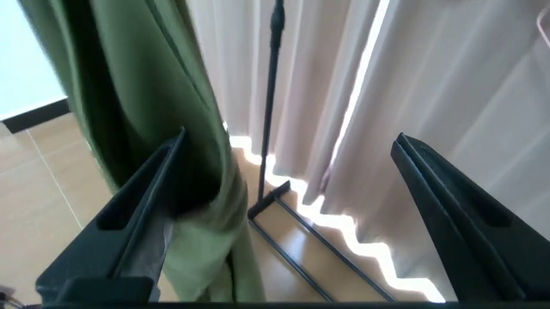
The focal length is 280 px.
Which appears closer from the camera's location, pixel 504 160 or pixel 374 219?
pixel 504 160

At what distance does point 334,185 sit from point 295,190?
8.77 inches

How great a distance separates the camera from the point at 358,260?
1.093 meters

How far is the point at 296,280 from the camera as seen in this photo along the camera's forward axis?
103.7cm

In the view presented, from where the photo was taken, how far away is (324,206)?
3.858 feet

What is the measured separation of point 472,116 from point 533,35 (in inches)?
7.31

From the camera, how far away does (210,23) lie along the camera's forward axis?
3.413ft

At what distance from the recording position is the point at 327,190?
1123mm

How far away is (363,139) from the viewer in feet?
2.816

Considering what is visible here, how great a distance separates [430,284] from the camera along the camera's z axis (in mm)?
1035

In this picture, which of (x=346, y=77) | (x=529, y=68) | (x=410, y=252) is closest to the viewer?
(x=529, y=68)

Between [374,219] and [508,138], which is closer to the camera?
[508,138]

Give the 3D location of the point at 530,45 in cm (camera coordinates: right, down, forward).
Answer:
(44.7, -19.3, 48.3)

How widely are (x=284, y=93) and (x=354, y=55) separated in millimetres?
337

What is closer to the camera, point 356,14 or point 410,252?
point 356,14

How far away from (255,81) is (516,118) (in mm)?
756

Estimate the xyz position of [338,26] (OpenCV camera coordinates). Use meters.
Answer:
(0.158, -0.320, 0.684)

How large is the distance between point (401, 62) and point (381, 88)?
0.295ft

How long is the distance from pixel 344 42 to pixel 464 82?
285 millimetres

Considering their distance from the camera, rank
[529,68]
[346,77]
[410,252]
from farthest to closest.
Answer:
[410,252]
[346,77]
[529,68]

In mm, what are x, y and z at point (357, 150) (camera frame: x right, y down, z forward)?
(268, -17, 901)

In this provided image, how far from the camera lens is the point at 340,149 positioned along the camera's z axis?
36.98 inches

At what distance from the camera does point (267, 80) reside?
3.212 feet
